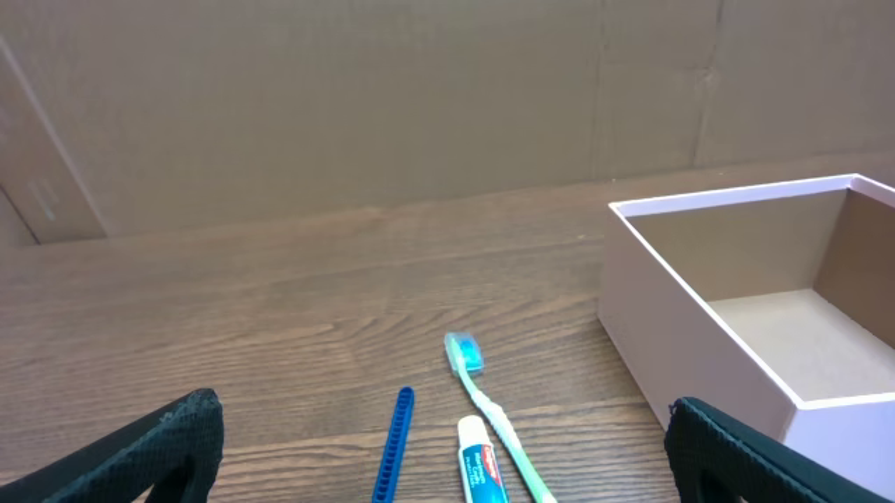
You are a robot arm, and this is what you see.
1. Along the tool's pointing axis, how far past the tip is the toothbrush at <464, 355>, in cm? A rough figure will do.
For the fingertips to be even with the toothbrush at <464, 355>, the arm must advance 19 cm.
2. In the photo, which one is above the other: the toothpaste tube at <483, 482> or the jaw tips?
In the photo, the jaw tips are above the toothpaste tube at <483, 482>.
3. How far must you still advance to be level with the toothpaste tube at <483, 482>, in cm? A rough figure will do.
The forward distance from the fingertips along the gripper's axis to the toothpaste tube at <483, 482> is 9 cm.
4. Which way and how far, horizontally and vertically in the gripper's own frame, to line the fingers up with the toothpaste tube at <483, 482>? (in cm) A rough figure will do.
To center the toothpaste tube at <483, 482> on the tool axis, the gripper moves 2 cm to the right and 14 cm down.
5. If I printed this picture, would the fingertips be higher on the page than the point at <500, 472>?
Yes.
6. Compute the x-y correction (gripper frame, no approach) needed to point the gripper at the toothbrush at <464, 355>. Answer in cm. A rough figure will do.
To center the toothbrush at <464, 355> on the tool axis, the gripper moves 1 cm to the right and 14 cm down.
